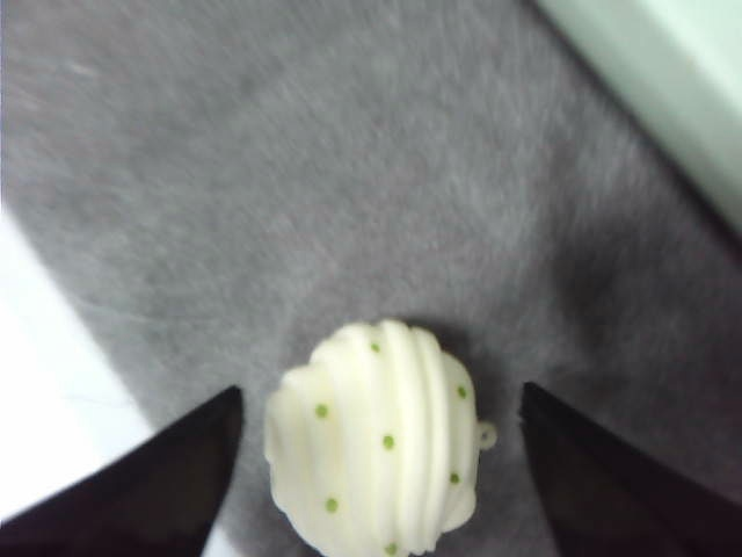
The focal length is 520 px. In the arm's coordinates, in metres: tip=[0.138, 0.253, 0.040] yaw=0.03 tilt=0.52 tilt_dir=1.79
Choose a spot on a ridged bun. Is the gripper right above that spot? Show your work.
Ridged bun: pixel (378, 434)
Going straight down, the gripper lands at: (384, 402)
Gap right in the image ≈ -0.001 m
Gap up in the image ≈ -0.006 m
Image right, in the arm's axes = (cos(yaw), sin(yaw)) = (cos(0.03), sin(0.03)) = (1.000, 0.030)
Image up, in the arm's axes = (-sin(yaw), cos(yaw)) = (-0.030, 1.000)
Move = gap right × image right + gap up × image up = -0.001 × (1.000, 0.030) + (-0.006) × (-0.030, 1.000) = (-0.001, -0.006) m
Target = tip + move = (0.138, 0.253) + (-0.001, -0.006) = (0.137, 0.247) m
Length of the move = √((-0.001)² + (-0.006)²) = 0.006 m
Lined up (within 0.02 m)? 0.006 < 0.02, so yes
